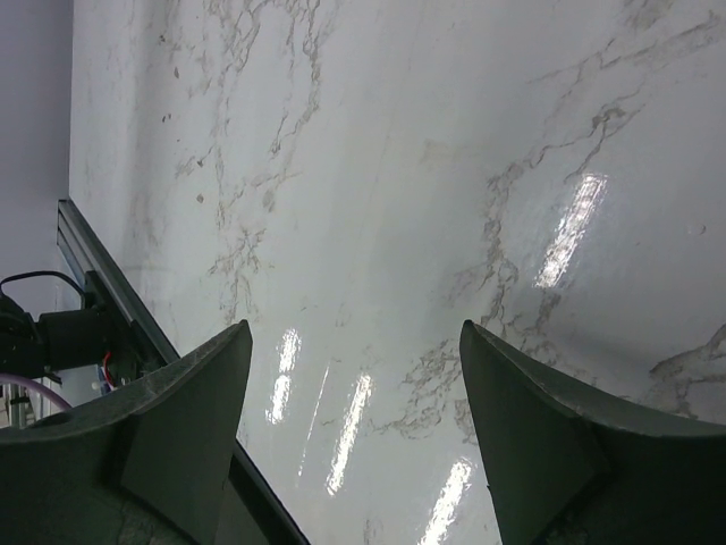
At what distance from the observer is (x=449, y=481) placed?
17.8 centimetres

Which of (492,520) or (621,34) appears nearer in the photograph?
(621,34)

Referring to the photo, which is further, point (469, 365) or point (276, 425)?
point (276, 425)

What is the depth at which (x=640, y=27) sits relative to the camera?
0.121 m

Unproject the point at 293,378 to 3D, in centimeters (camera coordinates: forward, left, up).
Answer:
(25.3, 3.9, -6.0)

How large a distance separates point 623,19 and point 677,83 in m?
0.025

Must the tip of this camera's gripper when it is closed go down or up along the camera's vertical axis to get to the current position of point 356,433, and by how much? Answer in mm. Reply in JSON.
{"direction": "down", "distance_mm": 57}

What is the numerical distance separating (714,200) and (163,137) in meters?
0.373

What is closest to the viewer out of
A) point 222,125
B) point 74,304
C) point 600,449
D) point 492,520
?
point 600,449

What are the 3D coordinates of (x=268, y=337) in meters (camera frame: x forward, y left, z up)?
(0.270, 0.056, -0.039)

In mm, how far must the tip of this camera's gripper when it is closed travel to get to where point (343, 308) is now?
69

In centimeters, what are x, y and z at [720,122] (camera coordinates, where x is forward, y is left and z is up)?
(11.0, -9.0, 3.8)

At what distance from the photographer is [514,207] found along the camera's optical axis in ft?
0.494

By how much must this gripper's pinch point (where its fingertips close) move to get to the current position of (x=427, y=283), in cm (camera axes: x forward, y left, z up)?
(3.0, -2.9, 1.7)

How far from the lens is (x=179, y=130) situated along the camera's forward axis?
0.344m

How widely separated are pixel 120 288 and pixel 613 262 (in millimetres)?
490

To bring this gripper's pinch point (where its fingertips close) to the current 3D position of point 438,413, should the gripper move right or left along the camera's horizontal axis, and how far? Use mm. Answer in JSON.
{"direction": "right", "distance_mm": 33}

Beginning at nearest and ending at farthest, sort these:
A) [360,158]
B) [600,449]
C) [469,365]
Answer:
[600,449] < [469,365] < [360,158]

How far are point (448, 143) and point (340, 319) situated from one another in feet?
0.324

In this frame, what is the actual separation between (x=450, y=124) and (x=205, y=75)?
0.706 feet

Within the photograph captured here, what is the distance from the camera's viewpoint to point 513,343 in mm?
154

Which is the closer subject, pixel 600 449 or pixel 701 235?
pixel 600 449

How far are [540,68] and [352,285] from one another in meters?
0.118

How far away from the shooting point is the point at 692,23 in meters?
0.113

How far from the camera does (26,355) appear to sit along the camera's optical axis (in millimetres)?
417

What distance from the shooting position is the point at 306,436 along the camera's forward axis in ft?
0.813

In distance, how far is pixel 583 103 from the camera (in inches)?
5.22
